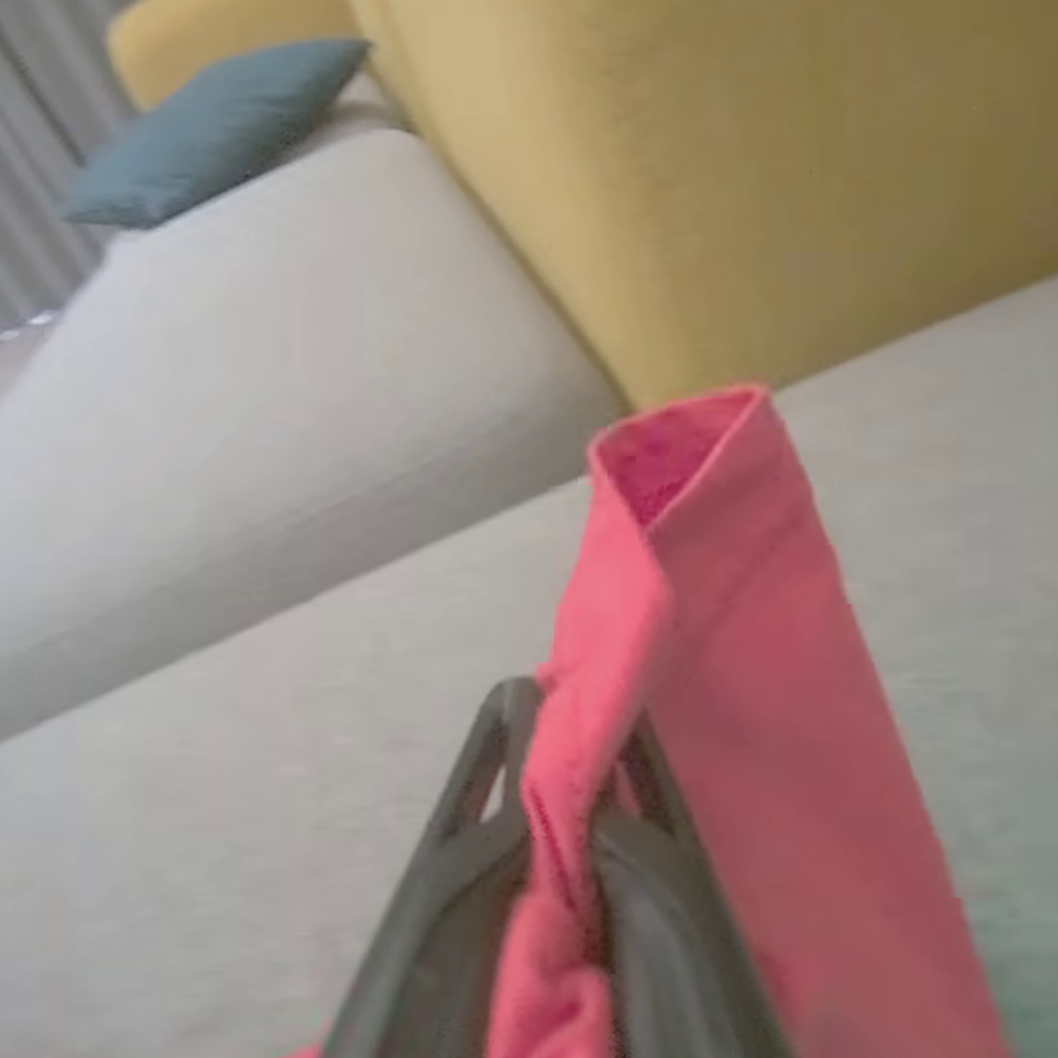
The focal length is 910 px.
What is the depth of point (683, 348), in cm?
46.9
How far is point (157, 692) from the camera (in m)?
0.36
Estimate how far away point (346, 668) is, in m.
0.31
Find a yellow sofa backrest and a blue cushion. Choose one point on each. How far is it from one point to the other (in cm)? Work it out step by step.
Yellow sofa backrest: pixel (797, 111), depth ~ 38.5 cm
Blue cushion: pixel (232, 120), depth ~ 139.4 cm
Offset across the image ~ 82.6 cm
Depth offset = 139.4 - 38.5 = 100.9 cm
Straight-line distance = sqrt(offset across the image**2 + depth offset**2) = sqrt(82.6**2 + 100.9**2) = 130.4 cm
